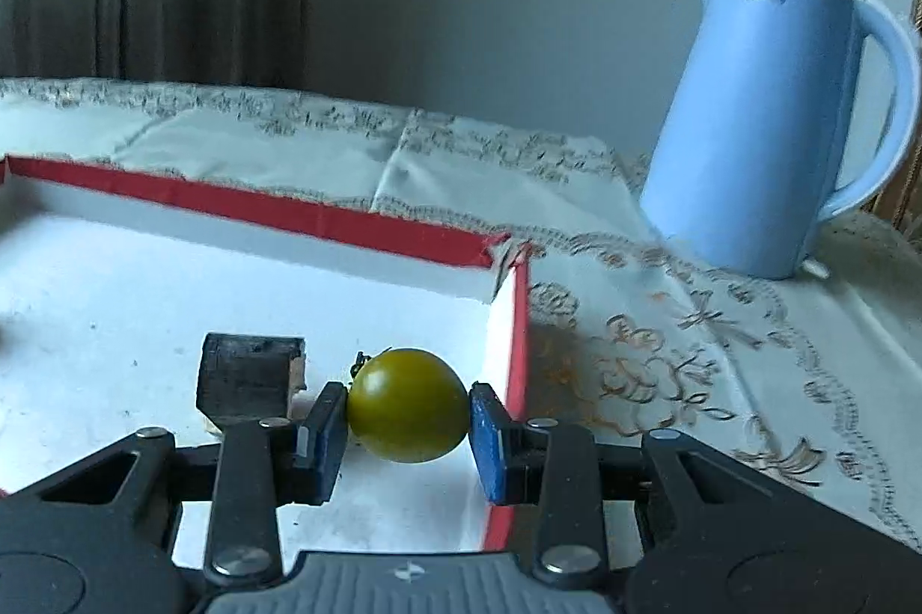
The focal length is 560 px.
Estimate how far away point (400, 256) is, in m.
0.274
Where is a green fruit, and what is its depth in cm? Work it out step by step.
Pixel: (405, 404)
Opposite edges: (408, 348), (408, 462)
Span in the image = 462 - 348 = 114 px
Physical span ≈ 2.8 cm
Depth = focal length × physical span / span in the image = 560 × 2.8 / 114 = 13.8 cm
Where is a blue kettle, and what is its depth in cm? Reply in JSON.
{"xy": [750, 147], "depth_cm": 33.4}
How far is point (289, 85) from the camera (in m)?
1.311
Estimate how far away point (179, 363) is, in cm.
21.3
